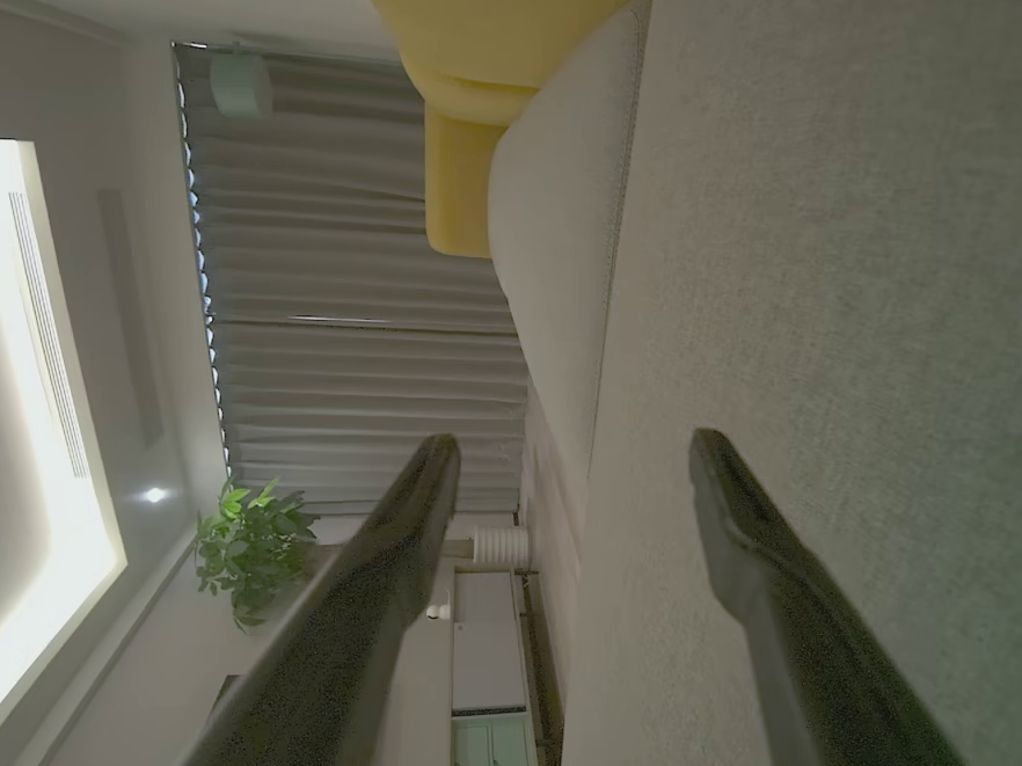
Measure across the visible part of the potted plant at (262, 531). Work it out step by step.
True size ≈ 76.7 cm
Edge pixels: (210, 591), (299, 491)
Apparent size = √((299 − 210)² + (591 − 491)²) = 134 px
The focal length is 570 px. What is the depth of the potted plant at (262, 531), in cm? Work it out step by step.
Depth = focal length × true size ÷ apparent size = 570 × 76.7 ÷ 134 = 326.3 cm
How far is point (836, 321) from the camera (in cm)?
15.7
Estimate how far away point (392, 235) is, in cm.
354.4
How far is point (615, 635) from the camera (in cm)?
33.3
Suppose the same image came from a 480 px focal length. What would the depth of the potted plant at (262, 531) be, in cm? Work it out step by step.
Depth = focal length × true size ÷ apparent size = 480 × 76.7 ÷ 134 = 274.7 cm
